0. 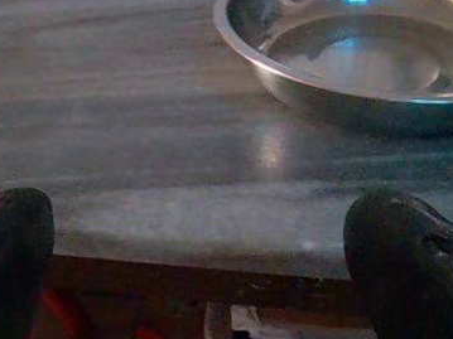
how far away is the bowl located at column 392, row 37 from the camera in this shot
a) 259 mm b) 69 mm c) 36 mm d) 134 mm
a)

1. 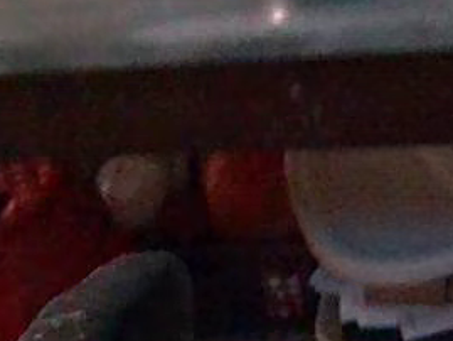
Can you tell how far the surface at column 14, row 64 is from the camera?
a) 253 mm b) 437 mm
b)

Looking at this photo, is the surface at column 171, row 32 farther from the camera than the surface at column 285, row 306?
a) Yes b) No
b)

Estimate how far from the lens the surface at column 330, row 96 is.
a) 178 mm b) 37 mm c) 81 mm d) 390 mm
d)

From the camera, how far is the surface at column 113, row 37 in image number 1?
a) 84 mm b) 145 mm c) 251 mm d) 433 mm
d)

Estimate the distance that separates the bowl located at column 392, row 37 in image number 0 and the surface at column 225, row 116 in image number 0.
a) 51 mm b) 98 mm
b)

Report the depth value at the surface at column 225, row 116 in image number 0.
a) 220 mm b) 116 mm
a)

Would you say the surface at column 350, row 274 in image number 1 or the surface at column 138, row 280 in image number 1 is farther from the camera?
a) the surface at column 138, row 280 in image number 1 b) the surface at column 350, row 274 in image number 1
b)

